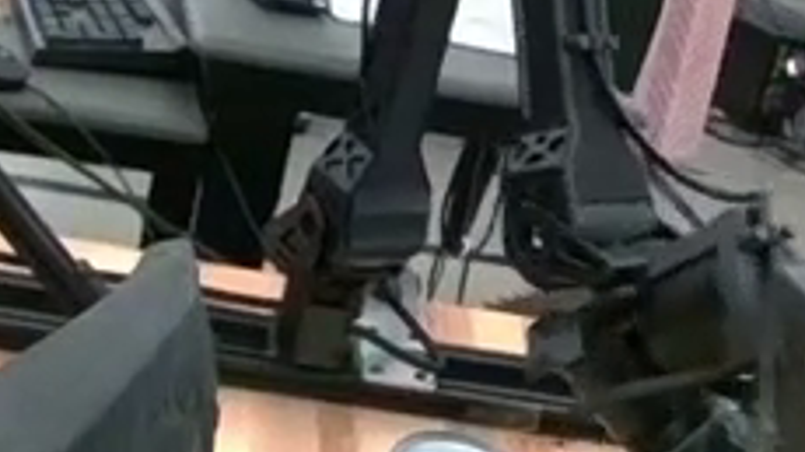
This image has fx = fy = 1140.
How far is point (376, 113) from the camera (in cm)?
71.3
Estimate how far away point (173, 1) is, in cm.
130.6
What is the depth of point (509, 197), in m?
0.590
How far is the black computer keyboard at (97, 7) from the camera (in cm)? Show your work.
Physical size ≈ 15.1 cm
Edges: (15, 7), (159, 7)
Apparent size = 159 - 15 = 144 px
Distance = focal length * physical size / apparent size = 1140 * 15.1 / 144 = 119.5 cm
